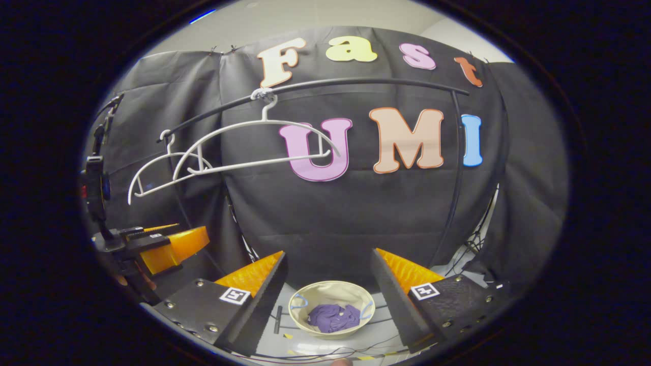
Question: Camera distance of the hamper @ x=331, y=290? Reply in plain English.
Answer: The camera sees the hamper @ x=331, y=290 at a depth of 67.0cm.

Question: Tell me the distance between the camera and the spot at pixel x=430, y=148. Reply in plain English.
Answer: The distance between the lens and the spot at pixel x=430, y=148 is 58.2cm.

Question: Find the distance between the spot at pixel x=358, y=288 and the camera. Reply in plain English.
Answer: From where the picture was taken, the spot at pixel x=358, y=288 is about 61.8cm away.

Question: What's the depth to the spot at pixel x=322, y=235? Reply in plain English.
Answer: The spot at pixel x=322, y=235 sits 76.9cm from the camera.

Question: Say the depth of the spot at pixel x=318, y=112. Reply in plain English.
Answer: The spot at pixel x=318, y=112 has a depth from the camera of 60.6cm.

